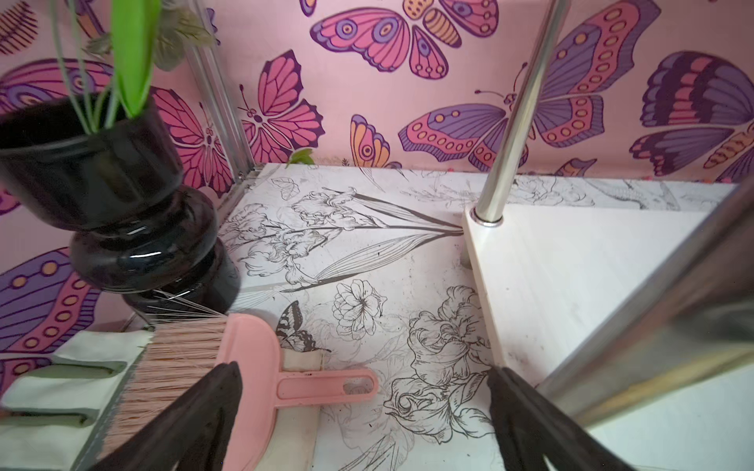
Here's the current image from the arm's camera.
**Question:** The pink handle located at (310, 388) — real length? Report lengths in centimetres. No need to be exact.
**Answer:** about 8 centimetres

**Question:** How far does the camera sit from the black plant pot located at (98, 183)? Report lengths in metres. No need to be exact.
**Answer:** about 0.16 metres

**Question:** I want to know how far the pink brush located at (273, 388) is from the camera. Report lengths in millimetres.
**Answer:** about 206 millimetres

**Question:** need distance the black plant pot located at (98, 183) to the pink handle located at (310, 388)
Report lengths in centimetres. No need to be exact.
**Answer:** about 19 centimetres

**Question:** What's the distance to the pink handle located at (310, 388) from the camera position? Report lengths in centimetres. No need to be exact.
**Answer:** about 21 centimetres

